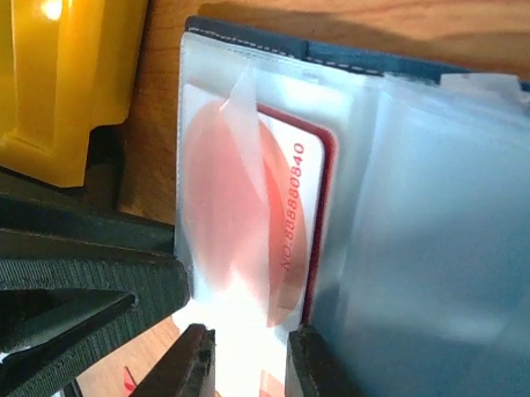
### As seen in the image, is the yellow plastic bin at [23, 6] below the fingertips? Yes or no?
No.

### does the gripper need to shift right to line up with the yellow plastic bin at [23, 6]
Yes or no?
No.

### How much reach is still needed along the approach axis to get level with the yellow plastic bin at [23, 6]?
6.8 centimeters more.

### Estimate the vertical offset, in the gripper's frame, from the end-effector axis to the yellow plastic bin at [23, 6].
It's 6.0 centimeters up.

